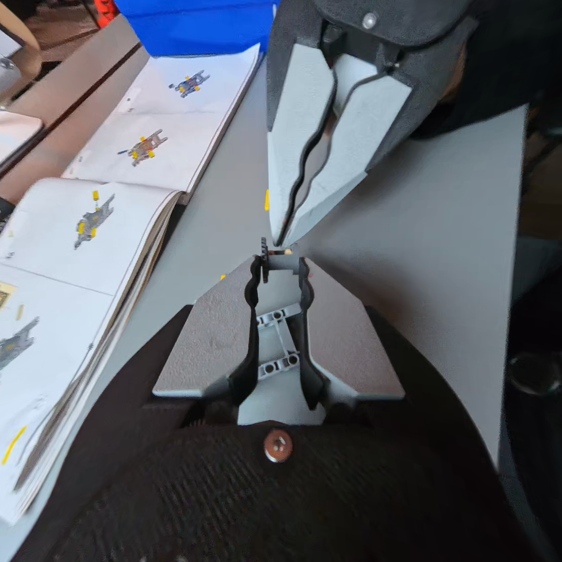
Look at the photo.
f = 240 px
Query: depth of the point at (156, 245)
Result: In this image, the depth of the point at (156, 245) is roughly 8.4 in.
Query: Give me the depth of the black gear near (264, 261).
Result: The black gear near (264, 261) has a depth from the camera of 5.3 in.
Query: Report the depth value at the blue bin near (197, 24).
Result: Looking through the camera, the blue bin near (197, 24) is about 13.1 in away.
Query: Which sits in front relative to the camera, the point at (416, 175) or the grey lego assembly near (281, 263)?
Result: Between the point at (416, 175) and the grey lego assembly near (281, 263), the one closer to the camera is the grey lego assembly near (281, 263).
Query: Which one is closer to the lens, the point at (56, 13) or the point at (492, 395), in this image?
Result: Of the point at (56, 13) and the point at (492, 395), the camera is closer to the point at (492, 395).
Query: Is it the case that the point at (486, 350) lies farther from the camera than the point at (254, 159)? Reply YES or NO.
Result: NO
Query: What is the distance between the camera and the point at (76, 396)?
Result: As far as I can tell, the point at (76, 396) is 6.8 in from the camera.
Query: How far off is the blue bin near (197, 24) from the grey lego assembly near (281, 263)?
Result: In the real scene, the grey lego assembly near (281, 263) and the blue bin near (197, 24) are separated by 16.4 in, point to point.
